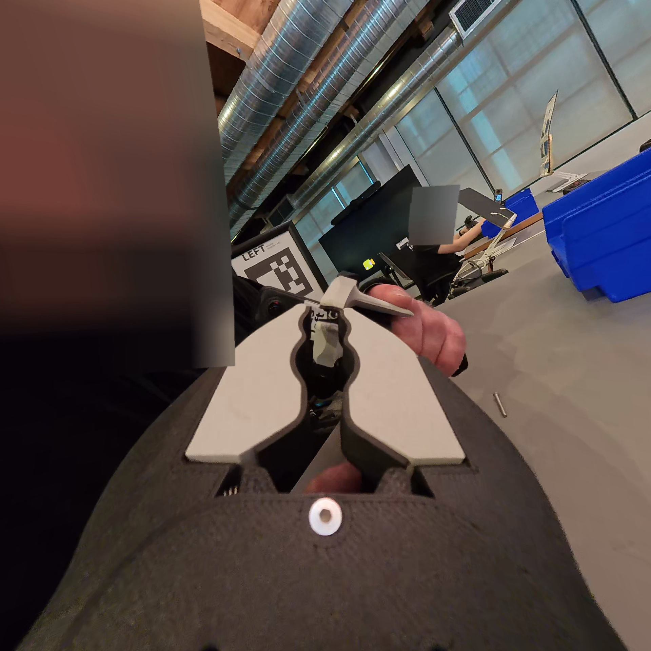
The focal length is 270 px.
| the thin metal screw at column 500, row 405 camera range (millimetres) | 236 |
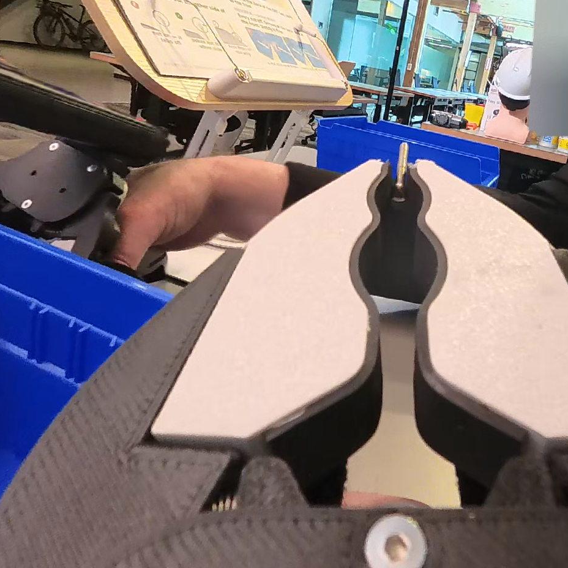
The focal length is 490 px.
| the blue bin at column 22, row 317 camera range (millimetres) | 255 |
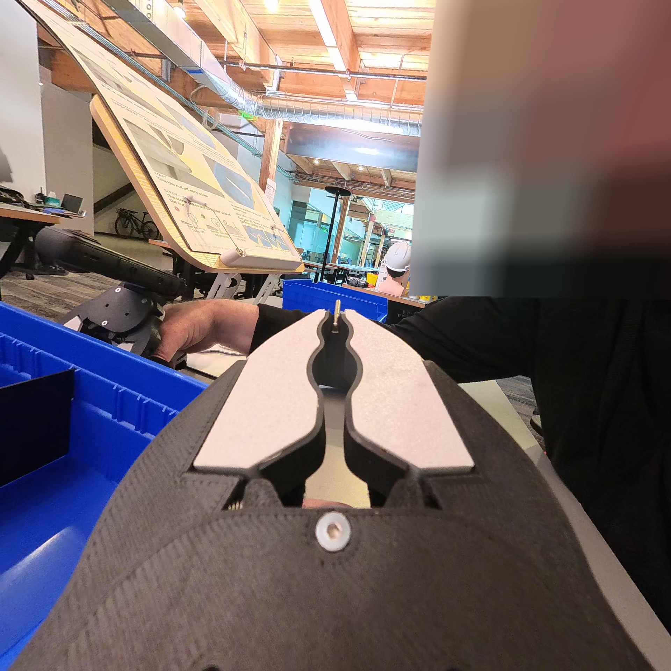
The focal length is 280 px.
| the blue bin at column 109, row 392 camera range (millimetres) | 206 |
